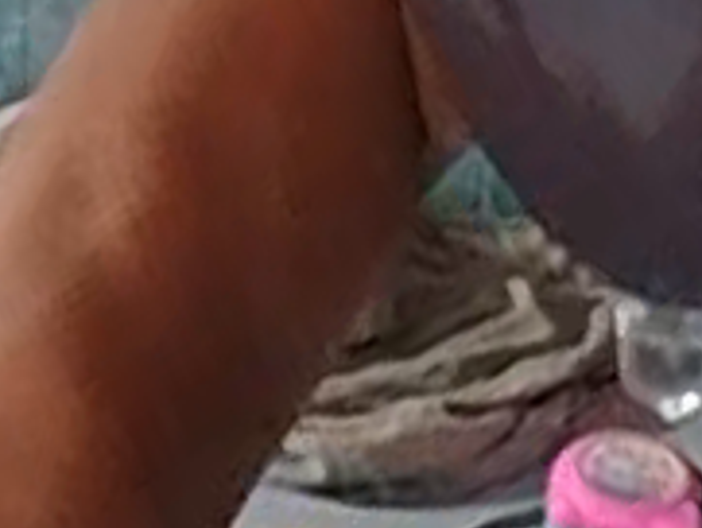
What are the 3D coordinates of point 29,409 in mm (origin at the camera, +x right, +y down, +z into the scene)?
(-45, 20, 306)

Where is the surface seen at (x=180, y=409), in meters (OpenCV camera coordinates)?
(-0.026, 0.022, 0.336)

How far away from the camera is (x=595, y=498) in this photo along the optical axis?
95.0 cm

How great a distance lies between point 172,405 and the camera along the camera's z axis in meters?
0.34

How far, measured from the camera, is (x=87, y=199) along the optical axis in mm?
348

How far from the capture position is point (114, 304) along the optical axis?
0.33m

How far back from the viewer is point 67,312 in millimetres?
323

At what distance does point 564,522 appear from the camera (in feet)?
3.11

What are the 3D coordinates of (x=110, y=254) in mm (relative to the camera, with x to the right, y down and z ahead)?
(-37, -2, 337)

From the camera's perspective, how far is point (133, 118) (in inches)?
14.31

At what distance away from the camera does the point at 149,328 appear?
0.34 metres

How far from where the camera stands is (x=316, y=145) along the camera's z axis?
382mm
